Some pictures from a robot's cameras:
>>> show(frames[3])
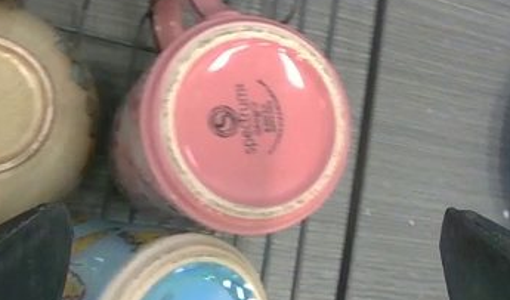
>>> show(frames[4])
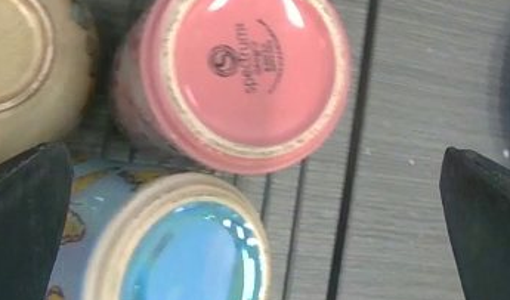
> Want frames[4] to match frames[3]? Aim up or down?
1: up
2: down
1
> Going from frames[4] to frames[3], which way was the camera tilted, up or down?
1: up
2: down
1
